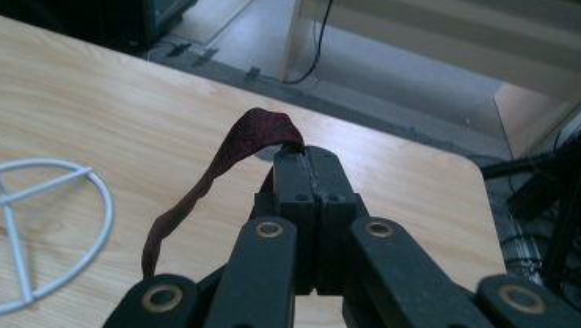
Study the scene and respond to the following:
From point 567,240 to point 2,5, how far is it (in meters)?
2.136

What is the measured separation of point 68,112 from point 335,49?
1866 millimetres

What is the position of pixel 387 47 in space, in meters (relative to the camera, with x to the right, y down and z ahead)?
(0.612, -0.740, 2.182)

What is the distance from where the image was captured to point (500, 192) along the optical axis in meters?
1.413

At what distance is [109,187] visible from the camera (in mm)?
299

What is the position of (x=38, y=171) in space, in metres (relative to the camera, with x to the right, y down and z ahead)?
(-0.226, 0.007, 0.295)

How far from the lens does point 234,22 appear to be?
6.594 ft

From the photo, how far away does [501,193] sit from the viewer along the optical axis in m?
1.404

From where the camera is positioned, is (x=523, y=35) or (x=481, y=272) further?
(x=523, y=35)

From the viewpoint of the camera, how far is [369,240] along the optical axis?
0.225ft

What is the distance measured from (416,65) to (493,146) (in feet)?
2.314

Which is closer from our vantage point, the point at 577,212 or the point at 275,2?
the point at 577,212

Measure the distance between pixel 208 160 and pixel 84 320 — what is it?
171 millimetres

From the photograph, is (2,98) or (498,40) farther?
(498,40)

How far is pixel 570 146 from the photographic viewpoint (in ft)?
3.680

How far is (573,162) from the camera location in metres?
1.114

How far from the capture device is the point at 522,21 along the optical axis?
1.263m
